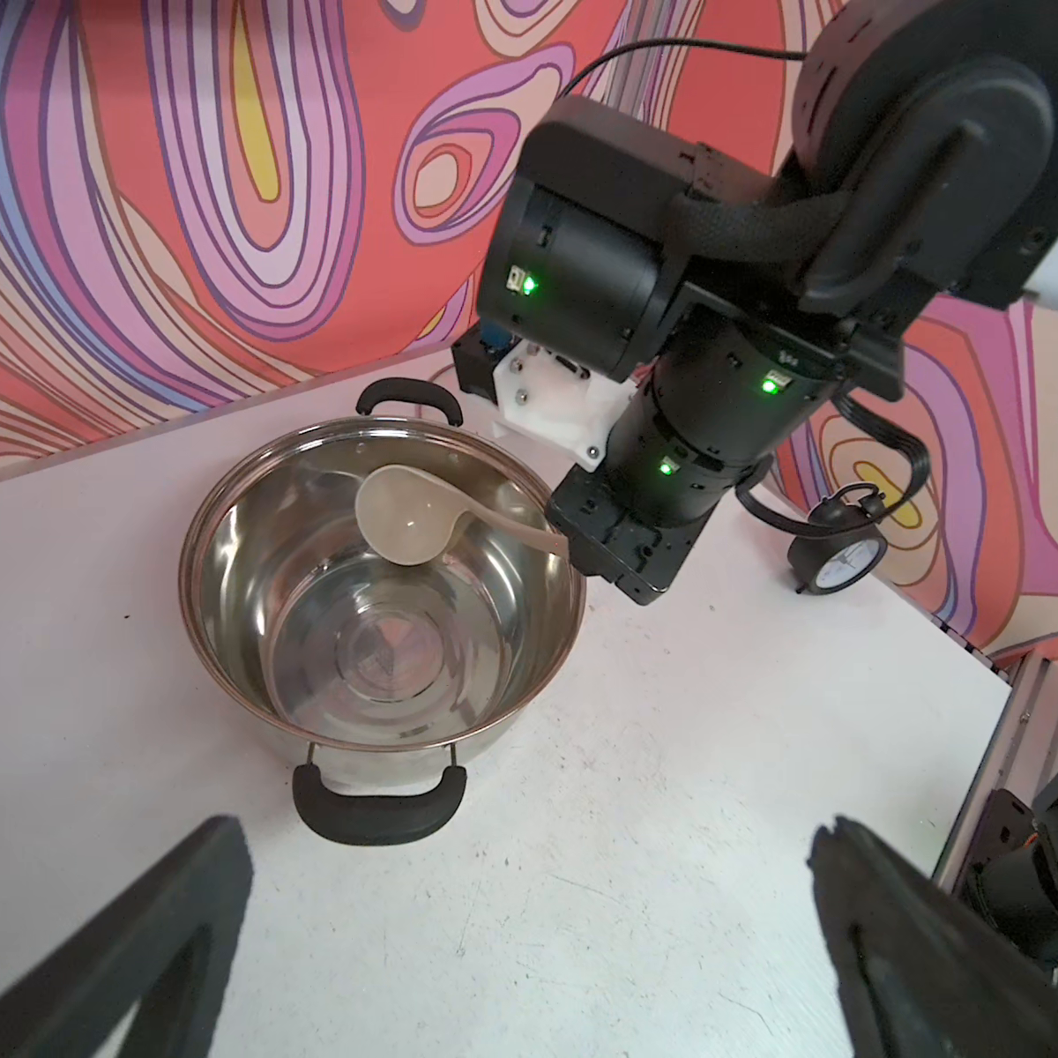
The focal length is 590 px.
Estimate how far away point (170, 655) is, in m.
0.438
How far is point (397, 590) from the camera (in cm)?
51.1
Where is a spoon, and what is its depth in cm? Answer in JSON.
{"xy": [409, 509], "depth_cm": 50.5}
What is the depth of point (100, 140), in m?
0.449
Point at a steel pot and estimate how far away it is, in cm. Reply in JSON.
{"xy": [385, 663], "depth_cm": 46.9}
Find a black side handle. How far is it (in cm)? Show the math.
Position in the image: (350, 821)
Opposite edges: (294, 801), (463, 794)
Size in pixels = √((463 − 294)² + (801 − 794)²) = 169 px
Physical size ≈ 8.2 cm
Depth = focal length × physical size ÷ size in pixels = 590 × 8.2 ÷ 169 = 28.6 cm
